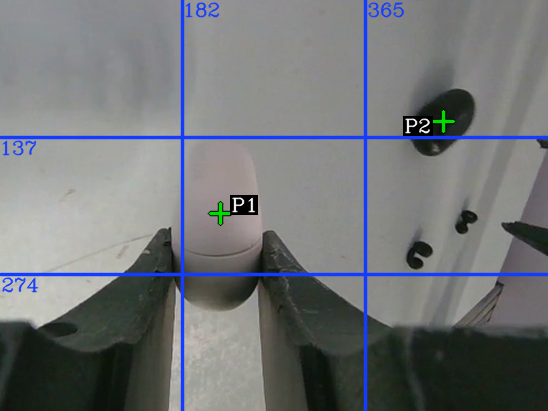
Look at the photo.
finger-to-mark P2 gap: 24.2 centimeters
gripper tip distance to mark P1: 3.0 centimeters
